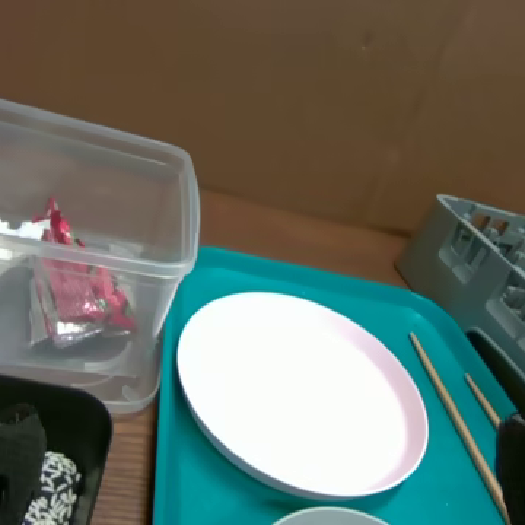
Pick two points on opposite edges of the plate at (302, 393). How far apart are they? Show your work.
Real span ≈ 18.0 cm
Opposite edges: (187, 325), (413, 469)
Span in the image = √((413 − 187)² + (469 − 325)²) = 268 px
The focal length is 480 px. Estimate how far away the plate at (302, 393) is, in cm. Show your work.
Distance from the camera = focal length × real span / span in the image = 480 × 18.0 / 268 = 32.2 cm
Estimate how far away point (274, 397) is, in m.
0.337
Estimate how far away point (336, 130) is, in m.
0.605
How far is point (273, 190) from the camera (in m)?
0.633
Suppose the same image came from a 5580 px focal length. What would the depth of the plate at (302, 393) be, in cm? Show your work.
Distance from the camera = focal length × real span / span in the image = 5580 × 18.0 / 268 = 374.8 cm
